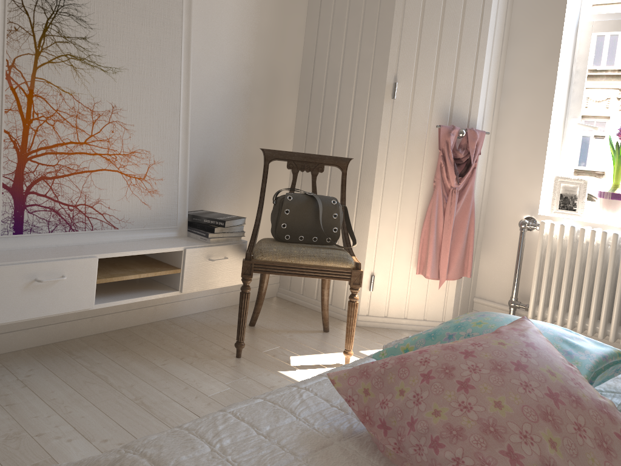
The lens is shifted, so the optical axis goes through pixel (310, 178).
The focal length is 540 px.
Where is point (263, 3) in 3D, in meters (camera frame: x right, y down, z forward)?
(-0.25, -0.95, 2.90)

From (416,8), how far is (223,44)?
1.02 metres

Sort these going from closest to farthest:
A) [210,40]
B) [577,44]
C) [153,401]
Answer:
1. [153,401]
2. [210,40]
3. [577,44]

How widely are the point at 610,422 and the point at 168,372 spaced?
1.74 metres

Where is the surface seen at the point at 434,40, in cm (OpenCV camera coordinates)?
(65, -73, 281)

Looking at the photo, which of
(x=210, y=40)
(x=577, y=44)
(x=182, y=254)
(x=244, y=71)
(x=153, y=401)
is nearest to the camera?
(x=153, y=401)

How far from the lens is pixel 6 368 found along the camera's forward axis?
1965 millimetres

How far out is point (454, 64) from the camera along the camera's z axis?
111 inches

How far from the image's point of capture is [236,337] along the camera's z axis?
2.28m

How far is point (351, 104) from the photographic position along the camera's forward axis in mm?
2947

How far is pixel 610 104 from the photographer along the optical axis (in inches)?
115

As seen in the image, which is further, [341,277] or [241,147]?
[241,147]

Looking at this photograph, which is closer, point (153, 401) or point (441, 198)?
point (153, 401)

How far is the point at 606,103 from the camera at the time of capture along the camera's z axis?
295cm

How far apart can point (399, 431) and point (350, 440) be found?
10 cm

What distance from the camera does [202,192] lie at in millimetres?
2739

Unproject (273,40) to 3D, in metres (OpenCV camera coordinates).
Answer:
(-0.21, -0.77, 2.99)

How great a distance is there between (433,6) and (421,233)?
1.19 meters

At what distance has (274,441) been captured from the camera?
76cm

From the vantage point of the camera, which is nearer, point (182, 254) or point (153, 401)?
point (153, 401)

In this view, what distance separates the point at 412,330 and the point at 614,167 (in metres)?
1.36

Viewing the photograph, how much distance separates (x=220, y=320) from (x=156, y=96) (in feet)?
3.82

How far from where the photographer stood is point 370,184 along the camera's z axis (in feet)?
9.36
